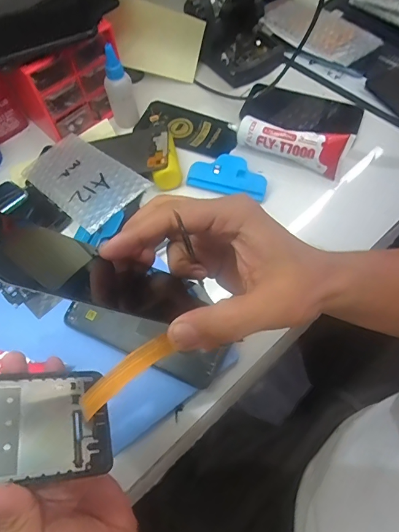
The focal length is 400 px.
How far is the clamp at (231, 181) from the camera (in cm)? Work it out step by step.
Edge pixels: (190, 166), (267, 183)
Real size: about 10.0 cm
Size in the image = sqrt((267 - 190)^2 + (183 - 166)^2) = 79 px
Depth = focal length * real size / size in the image = 400 * 10.0 / 79 = 50.6 cm
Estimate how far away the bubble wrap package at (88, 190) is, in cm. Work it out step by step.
Edge pixels: (52, 145), (124, 207)
Real size: about 11.5 cm
Size in the image = sqrt((124 - 52)^2 + (207 - 145)^2) = 95 px
Depth = focal length * real size / size in the image = 400 * 11.5 / 95 = 48.4 cm
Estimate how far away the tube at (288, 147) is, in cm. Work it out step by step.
Edge pixels: (242, 118), (344, 158)
Real size: about 13.9 cm
Size in the image = sqrt((344 - 242)^2 + (158 - 118)^2) = 110 px
Depth = focal length * real size / size in the image = 400 * 13.9 / 110 = 50.5 cm
